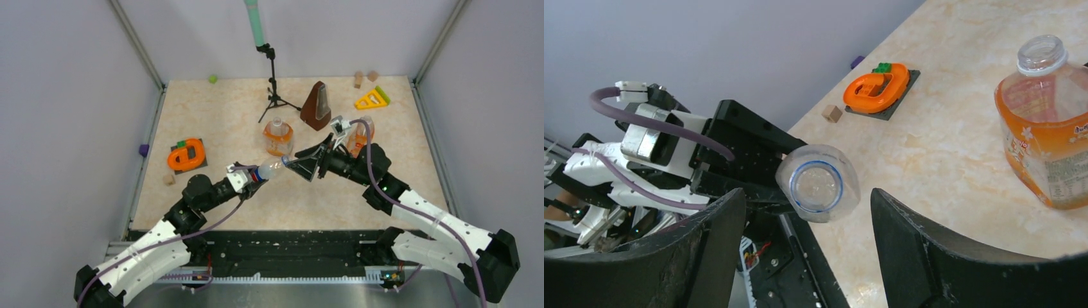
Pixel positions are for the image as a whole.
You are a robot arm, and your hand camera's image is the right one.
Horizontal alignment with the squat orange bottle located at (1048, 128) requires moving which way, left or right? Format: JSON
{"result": "right"}
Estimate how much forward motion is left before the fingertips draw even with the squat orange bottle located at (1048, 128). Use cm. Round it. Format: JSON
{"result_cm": 8}
